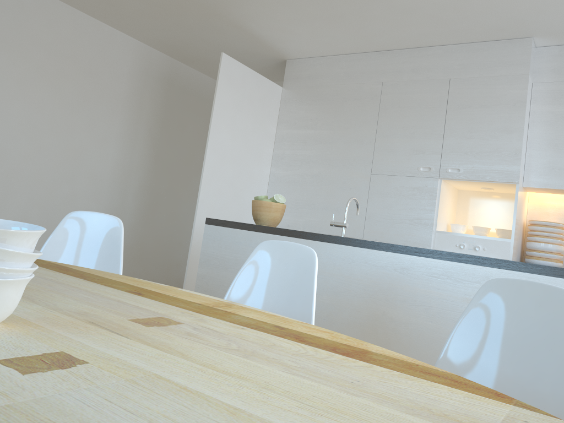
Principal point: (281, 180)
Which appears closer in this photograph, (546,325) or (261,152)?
(546,325)

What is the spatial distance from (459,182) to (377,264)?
2050 mm

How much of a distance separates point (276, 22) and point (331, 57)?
800 millimetres

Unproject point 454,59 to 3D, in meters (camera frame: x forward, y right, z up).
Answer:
(4.11, 1.45, 1.02)

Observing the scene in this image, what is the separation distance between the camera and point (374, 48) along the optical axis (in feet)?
14.7

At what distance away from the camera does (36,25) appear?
4256 millimetres

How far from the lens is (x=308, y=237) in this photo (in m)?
2.53

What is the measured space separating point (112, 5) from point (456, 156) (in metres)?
3.26

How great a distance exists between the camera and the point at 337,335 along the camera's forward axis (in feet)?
3.50

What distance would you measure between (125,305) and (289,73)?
422cm

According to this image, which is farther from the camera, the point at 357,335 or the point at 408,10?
the point at 408,10

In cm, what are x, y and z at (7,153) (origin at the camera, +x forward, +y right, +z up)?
(412, -232, 23)

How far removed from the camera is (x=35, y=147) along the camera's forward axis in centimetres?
432

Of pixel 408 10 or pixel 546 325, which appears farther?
pixel 408 10

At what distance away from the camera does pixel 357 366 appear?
2.72 feet

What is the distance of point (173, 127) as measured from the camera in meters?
5.65

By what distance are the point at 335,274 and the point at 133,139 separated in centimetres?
345

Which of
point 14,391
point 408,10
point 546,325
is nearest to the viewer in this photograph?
point 14,391

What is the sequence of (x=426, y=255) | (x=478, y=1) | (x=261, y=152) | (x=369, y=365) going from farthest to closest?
1. (x=261, y=152)
2. (x=478, y=1)
3. (x=426, y=255)
4. (x=369, y=365)

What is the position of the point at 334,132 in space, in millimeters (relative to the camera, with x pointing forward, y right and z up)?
(4627, 499, 458)

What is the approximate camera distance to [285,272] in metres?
1.74

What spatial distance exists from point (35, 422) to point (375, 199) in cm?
397

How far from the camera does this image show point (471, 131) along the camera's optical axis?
3.93 m
